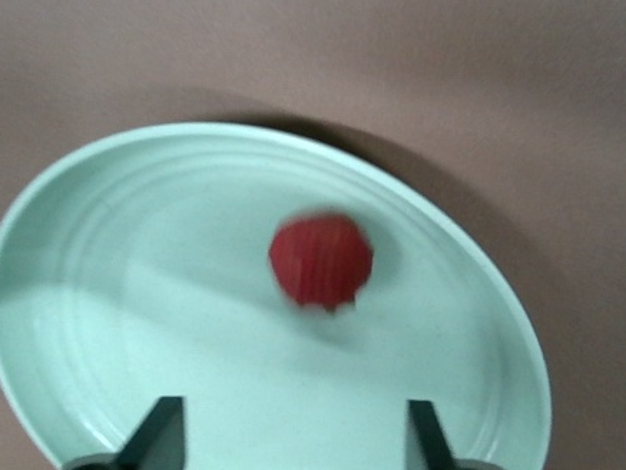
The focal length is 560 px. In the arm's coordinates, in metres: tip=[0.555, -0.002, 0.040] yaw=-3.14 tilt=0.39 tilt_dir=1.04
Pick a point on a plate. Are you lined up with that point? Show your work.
Plate: at (83, 258)
Going straight down, the gripper lands at: (325, 357)
Offset right in the image: about -0.088 m
Offset up in the image: about 0.035 m
Image right, in the arm's axes = (cos(yaw), sin(yaw)) = (cos(-3.14), sin(-3.14)) = (-1.000, -0.002)
Image up, in the arm's axes = (-sin(yaw), cos(yaw)) = (0.002, -1.000)
Move = offset right * image right + offset up * image up = -0.088 * (-1.000, -0.002) + 0.035 * (0.002, -1.000) = (0.088, -0.035) m
Target = tip + move = (0.555, -0.002) + (0.088, -0.035) = (0.643, -0.037) m
Length of the move = sqrt(0.088^2 + (-0.035)^2) = 0.095 m
Lined up (within 0.02 m)? 0.095 >= 0.02, so no
